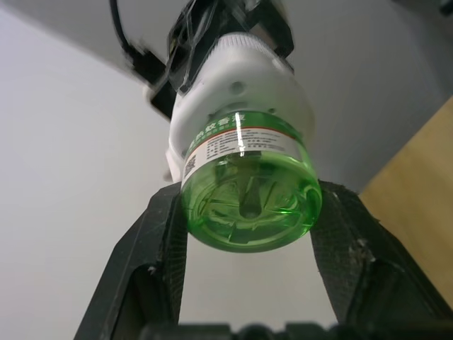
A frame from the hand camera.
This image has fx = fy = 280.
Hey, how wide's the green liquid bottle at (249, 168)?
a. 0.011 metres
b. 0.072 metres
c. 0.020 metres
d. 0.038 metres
d. 0.038 metres
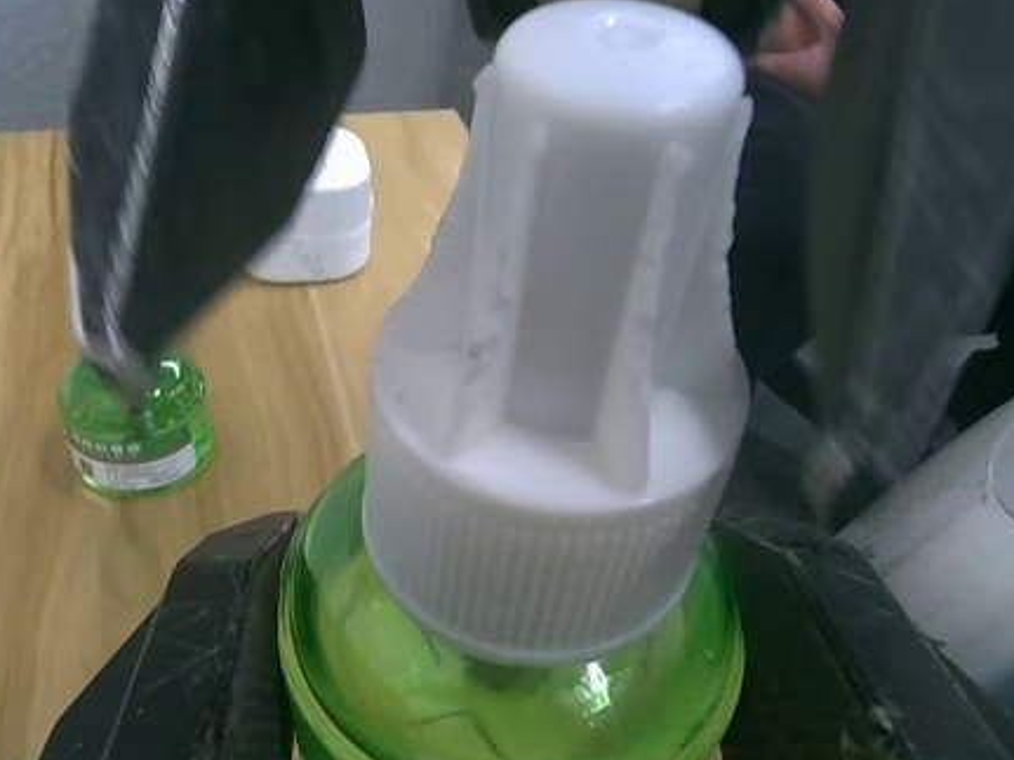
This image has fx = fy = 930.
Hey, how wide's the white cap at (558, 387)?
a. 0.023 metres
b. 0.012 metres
a. 0.023 metres
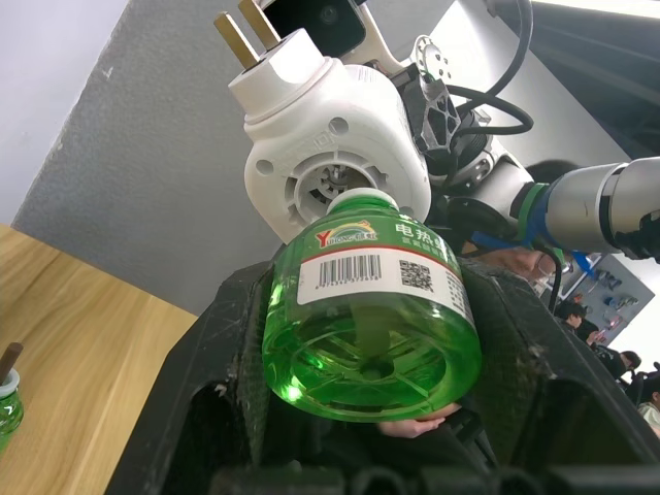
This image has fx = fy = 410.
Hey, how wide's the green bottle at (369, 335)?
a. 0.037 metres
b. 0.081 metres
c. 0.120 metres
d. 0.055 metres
a. 0.037 metres
